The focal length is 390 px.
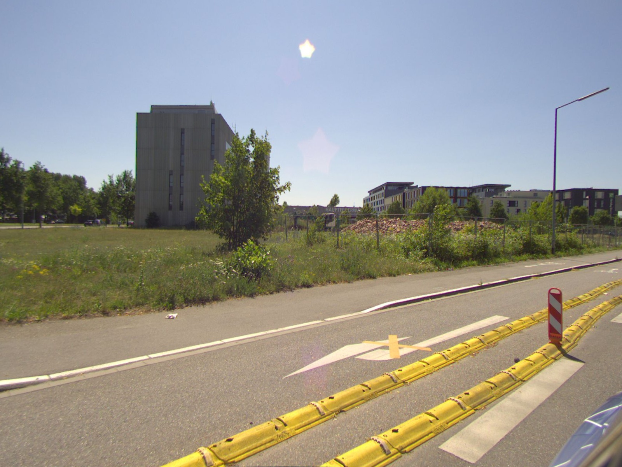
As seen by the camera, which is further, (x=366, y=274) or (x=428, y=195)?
(x=428, y=195)

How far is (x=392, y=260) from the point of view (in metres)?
13.0

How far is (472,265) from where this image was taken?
1536 cm

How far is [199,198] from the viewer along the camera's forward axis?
16270mm

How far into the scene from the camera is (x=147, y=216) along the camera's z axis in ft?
242

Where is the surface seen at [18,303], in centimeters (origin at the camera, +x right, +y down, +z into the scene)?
(-477, 110, 603)

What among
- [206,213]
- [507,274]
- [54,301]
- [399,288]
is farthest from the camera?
[206,213]

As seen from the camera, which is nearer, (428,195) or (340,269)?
(340,269)

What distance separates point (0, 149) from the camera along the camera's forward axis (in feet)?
160

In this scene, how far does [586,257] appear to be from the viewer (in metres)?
22.4

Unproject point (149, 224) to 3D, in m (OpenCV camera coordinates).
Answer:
(-31.69, -1.74, 73.78)

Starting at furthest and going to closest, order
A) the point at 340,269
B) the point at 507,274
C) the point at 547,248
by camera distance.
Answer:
the point at 547,248, the point at 507,274, the point at 340,269

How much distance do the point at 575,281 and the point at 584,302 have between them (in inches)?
170

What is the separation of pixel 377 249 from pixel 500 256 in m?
5.88

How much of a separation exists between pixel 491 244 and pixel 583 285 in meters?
6.62

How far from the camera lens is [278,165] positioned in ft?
55.4

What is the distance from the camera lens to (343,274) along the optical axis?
1049cm

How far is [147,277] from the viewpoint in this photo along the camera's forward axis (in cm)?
749

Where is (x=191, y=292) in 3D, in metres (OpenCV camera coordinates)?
(-2.29, 1.09, 7.27)

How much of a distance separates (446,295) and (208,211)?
35.2 ft

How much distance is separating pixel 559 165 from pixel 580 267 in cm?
839

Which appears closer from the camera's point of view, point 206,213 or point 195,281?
point 195,281

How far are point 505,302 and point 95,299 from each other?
316 inches
